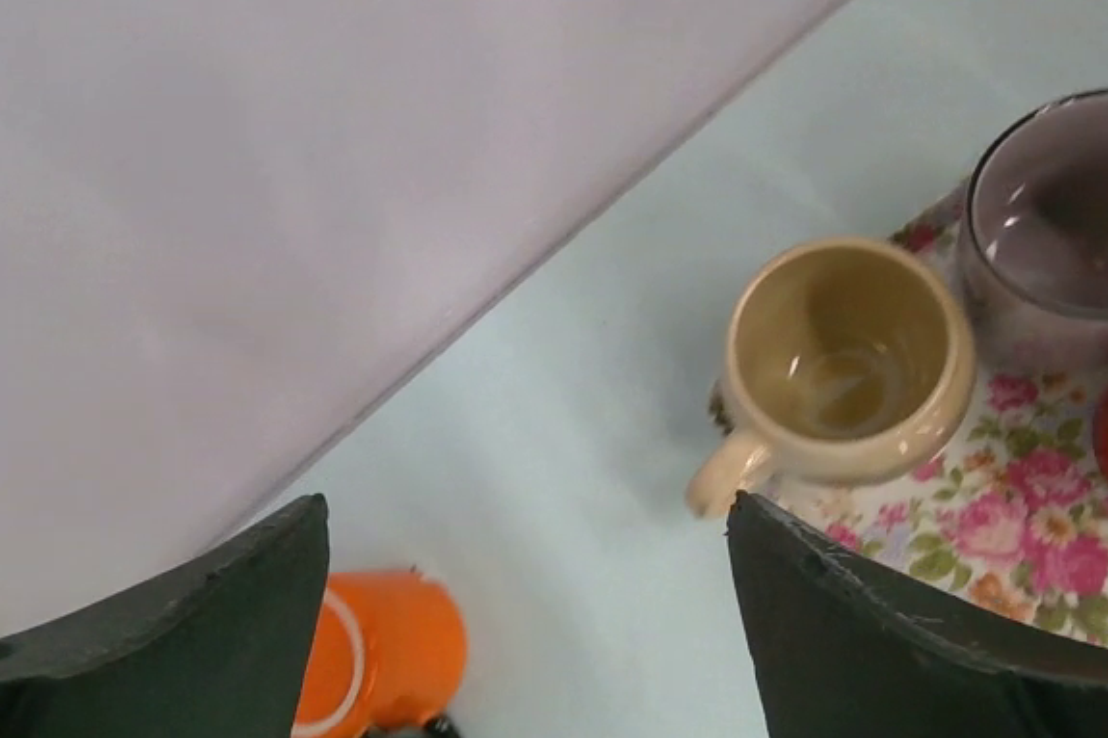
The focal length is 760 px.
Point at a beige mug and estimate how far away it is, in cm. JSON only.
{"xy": [850, 361], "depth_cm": 36.2}
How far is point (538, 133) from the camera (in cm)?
37.2
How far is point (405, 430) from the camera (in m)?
0.47
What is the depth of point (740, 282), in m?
0.40
